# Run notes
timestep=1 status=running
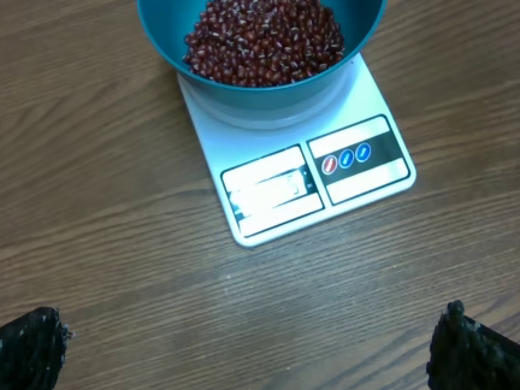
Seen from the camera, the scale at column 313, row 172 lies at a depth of 30.8 cm.
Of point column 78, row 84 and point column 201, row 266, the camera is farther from point column 78, row 84.
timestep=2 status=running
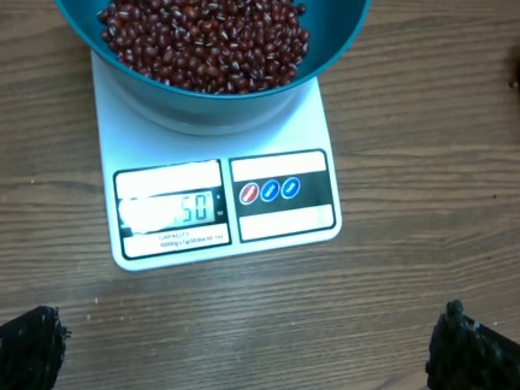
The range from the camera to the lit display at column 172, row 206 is 24.7 cm.
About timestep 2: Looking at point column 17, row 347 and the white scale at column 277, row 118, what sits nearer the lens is point column 17, row 347.
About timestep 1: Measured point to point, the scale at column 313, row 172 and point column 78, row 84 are 23.4 cm apart.
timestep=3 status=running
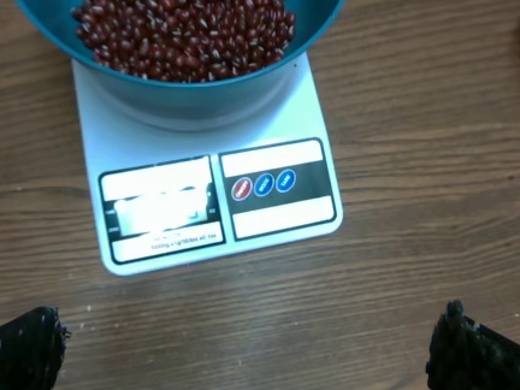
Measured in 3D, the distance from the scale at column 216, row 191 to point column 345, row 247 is 9.6 cm.
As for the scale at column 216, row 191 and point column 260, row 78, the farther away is the scale at column 216, row 191.
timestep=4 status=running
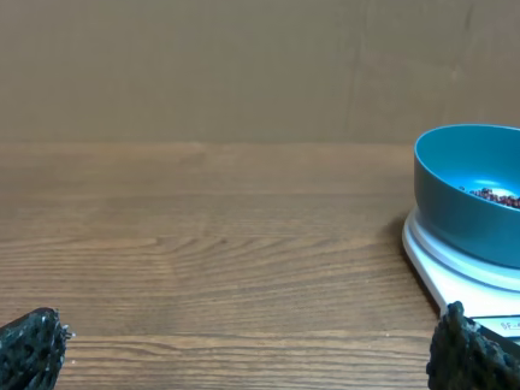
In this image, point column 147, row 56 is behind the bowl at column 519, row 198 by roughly 17.1 cm.
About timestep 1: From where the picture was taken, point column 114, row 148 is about 34.1 cm away.
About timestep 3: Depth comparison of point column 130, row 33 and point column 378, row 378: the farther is point column 378, row 378.
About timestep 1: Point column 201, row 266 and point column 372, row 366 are 14.7 cm apart.
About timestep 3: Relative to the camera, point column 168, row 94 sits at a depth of 17.7 cm.
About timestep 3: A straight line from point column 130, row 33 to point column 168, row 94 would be 6.6 cm long.
